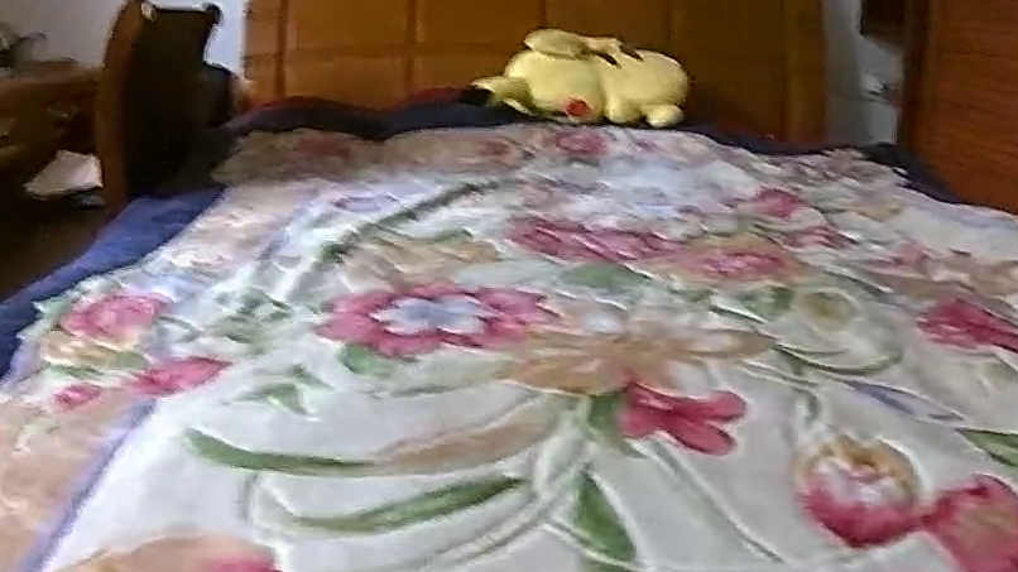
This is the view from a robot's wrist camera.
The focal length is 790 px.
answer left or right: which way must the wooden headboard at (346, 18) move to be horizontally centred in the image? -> right
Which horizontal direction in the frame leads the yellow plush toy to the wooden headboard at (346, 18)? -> left
